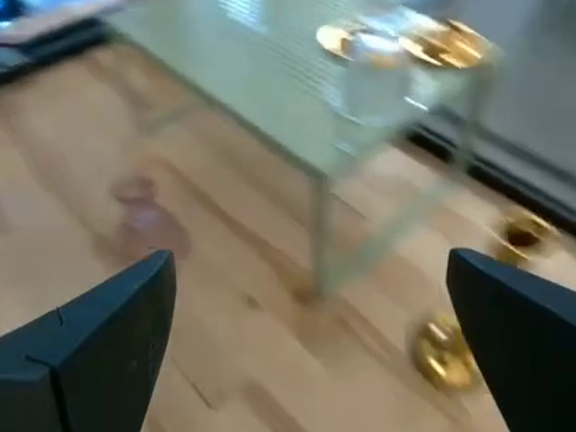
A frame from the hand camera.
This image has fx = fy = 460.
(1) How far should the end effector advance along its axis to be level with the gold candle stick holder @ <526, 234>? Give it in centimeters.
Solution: approx. 14.1 centimeters
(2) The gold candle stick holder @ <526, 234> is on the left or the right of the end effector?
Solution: right
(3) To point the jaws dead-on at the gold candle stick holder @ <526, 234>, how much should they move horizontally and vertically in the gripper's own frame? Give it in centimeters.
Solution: right: 13.1 centimeters, down: 5.6 centimeters
